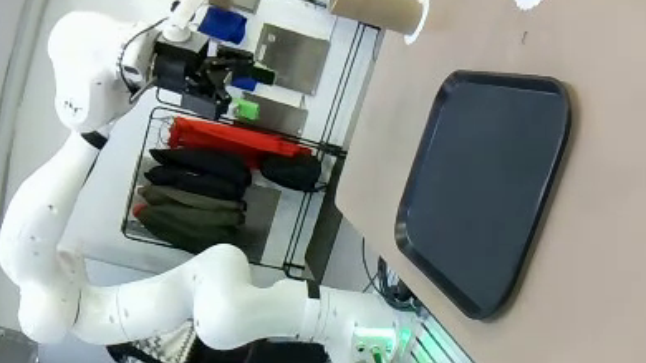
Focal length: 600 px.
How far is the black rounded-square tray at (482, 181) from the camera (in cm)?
69.7
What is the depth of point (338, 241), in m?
4.266
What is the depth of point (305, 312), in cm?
109.0
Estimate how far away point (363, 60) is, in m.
4.386
